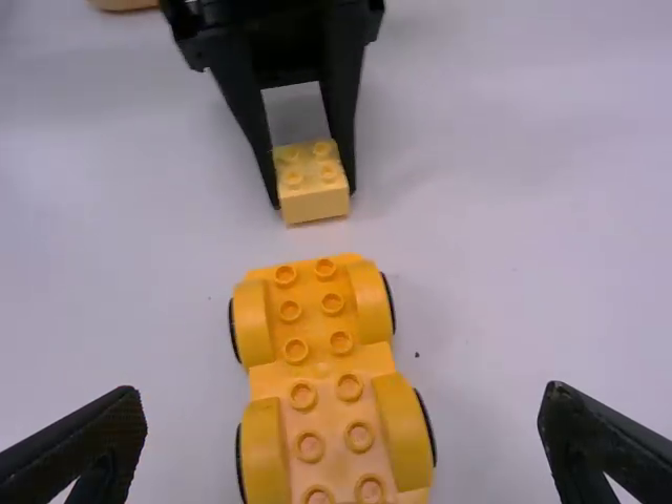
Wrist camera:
Side to side, the width of the pale yellow two-by-two brick near (315,205) is about 3 cm.
